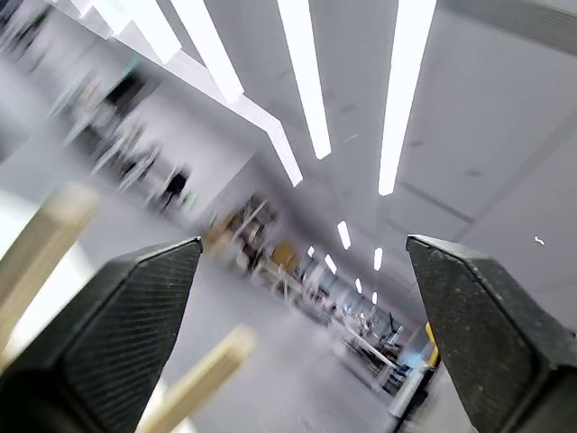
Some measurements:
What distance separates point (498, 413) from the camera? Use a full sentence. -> The camera is separated from point (498, 413) by 5.6 centimetres.
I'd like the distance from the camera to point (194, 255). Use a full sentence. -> The camera sees point (194, 255) at a depth of 9.4 centimetres.
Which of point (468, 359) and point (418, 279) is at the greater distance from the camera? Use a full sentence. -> Of point (468, 359) and point (418, 279), the one farther from the camera is point (418, 279).
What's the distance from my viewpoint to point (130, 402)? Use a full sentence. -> The camera sees point (130, 402) at a depth of 6.1 centimetres.
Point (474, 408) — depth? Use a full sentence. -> The estimated depth of point (474, 408) from the camera is 6.3 centimetres.
